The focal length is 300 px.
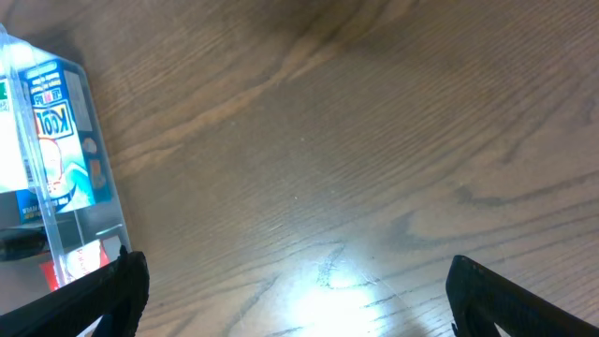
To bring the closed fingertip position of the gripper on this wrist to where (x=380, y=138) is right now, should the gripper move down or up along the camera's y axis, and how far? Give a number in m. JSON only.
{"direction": "up", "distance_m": 0.065}

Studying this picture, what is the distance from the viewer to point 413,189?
30.9 centimetres

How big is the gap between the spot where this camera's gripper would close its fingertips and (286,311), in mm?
272

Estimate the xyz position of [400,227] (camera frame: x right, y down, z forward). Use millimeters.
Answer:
(106, 63, 312)

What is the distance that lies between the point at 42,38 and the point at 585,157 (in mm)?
616

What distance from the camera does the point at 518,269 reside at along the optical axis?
0.294 m

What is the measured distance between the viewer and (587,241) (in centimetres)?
28.3

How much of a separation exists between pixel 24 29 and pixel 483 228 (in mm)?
585

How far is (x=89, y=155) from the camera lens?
34.5 centimetres

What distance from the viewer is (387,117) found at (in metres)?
0.311

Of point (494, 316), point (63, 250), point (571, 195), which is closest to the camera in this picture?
point (494, 316)

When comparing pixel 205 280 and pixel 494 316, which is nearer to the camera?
pixel 494 316

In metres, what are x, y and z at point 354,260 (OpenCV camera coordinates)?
(0.061, 0.099, 0.321)

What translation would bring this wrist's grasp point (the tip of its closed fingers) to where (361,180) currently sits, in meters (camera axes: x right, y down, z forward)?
(0.068, -0.021, 0.223)

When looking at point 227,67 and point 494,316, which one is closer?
point 494,316

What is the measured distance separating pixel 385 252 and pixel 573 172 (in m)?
0.191

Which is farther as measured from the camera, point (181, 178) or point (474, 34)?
point (181, 178)

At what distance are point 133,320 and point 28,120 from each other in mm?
367

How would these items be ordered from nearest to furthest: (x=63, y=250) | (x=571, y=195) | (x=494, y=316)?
(x=494, y=316) < (x=571, y=195) < (x=63, y=250)

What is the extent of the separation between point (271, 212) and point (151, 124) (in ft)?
0.580

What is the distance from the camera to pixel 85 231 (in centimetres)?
35.0

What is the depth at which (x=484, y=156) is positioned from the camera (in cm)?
29.6

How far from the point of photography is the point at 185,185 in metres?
0.351

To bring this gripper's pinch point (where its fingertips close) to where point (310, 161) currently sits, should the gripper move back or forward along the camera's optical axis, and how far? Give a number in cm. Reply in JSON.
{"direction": "forward", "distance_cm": 23.1}

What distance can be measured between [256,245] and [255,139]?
0.118 m

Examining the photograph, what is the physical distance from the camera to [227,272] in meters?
0.346

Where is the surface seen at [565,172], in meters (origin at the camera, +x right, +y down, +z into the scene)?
(0.255, 0.005, 0.284)
